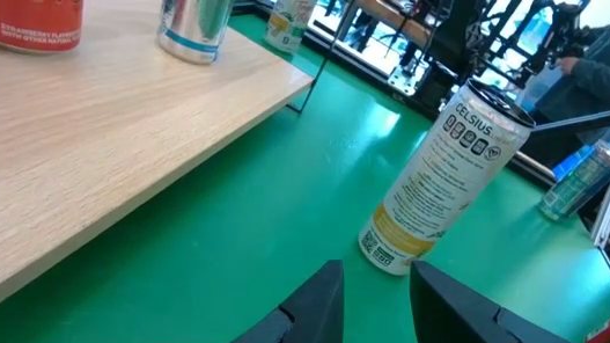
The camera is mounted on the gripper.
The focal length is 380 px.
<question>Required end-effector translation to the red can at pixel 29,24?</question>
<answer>left: 20 cm / up: 8 cm / forward: 15 cm</answer>
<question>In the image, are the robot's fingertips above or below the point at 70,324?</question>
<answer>above</answer>
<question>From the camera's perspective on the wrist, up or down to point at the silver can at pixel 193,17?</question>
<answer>up</answer>
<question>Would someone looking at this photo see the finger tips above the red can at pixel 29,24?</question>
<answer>no</answer>
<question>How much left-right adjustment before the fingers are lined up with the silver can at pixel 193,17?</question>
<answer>left: 14 cm</answer>
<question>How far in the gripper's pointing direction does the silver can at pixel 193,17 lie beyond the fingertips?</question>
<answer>26 cm</answer>
